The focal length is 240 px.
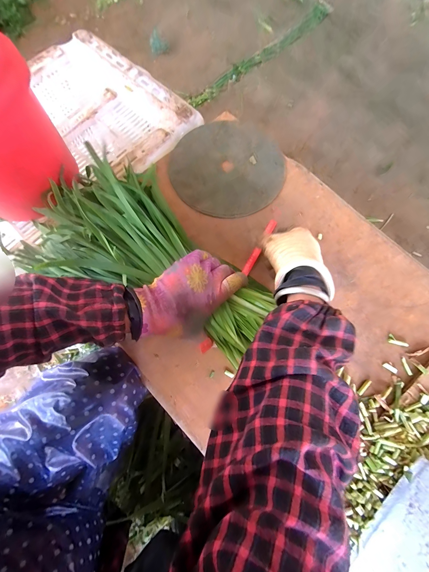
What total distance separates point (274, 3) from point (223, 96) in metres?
0.71

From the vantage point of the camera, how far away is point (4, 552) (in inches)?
9.71

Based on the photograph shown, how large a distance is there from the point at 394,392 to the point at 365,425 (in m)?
0.07

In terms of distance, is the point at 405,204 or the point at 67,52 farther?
the point at 405,204

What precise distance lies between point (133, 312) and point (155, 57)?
4.444ft

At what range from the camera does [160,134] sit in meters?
0.49

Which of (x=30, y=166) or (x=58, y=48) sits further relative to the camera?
(x=58, y=48)

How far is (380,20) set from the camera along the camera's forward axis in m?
1.16

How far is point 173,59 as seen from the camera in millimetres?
1098

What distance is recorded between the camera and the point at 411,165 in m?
0.91

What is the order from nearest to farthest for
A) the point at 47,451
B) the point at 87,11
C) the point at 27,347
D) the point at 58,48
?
the point at 27,347, the point at 47,451, the point at 58,48, the point at 87,11

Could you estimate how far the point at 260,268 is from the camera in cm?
39.6

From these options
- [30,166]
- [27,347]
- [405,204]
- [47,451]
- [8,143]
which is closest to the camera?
[27,347]

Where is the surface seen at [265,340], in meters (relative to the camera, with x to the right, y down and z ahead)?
(0.048, 0.051, 0.228)

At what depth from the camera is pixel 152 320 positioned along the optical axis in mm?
271

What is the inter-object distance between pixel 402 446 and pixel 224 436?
27.0cm

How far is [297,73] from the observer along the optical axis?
3.357 ft

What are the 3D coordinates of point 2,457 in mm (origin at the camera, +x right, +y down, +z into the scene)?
(-256, 207, 293)

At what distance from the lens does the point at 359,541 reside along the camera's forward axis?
298 millimetres

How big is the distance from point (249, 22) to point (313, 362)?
1.58 meters

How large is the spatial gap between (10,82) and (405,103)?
54.18 inches

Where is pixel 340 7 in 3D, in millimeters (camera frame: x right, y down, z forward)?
(605, -1335, 1163)
